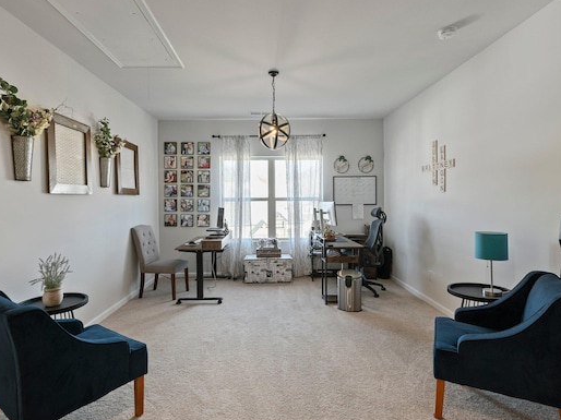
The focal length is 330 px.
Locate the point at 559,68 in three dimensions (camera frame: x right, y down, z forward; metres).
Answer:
(2.00, -1.02, 2.45)

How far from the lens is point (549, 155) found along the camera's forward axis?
256 cm

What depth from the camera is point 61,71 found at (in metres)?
3.07

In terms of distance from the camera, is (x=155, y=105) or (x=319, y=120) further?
(x=319, y=120)

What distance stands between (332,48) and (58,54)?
257cm

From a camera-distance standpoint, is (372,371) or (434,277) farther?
(434,277)

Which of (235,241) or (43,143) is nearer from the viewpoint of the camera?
(43,143)

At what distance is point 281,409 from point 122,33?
314 cm

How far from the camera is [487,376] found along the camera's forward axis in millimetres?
2040

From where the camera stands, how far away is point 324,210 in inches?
205

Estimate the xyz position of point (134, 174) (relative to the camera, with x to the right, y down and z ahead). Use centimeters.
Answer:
(-216, -53, 484)

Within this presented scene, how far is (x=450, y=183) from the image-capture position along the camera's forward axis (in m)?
3.92

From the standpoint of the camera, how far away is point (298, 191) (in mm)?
5986

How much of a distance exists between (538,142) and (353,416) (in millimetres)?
2453

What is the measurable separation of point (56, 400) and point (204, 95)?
3.78 metres

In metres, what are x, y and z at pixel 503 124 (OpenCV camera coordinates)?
(1.98, -0.76, 3.03)

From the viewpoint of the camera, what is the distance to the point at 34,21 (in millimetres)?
2534

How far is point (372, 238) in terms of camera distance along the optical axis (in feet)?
16.7

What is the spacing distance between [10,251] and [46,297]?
45 centimetres

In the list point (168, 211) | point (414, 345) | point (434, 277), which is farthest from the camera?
point (168, 211)

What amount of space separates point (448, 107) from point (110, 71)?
3844mm

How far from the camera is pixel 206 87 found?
4.17 m

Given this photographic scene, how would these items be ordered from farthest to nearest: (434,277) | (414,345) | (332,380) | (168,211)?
(168,211) > (434,277) > (414,345) > (332,380)
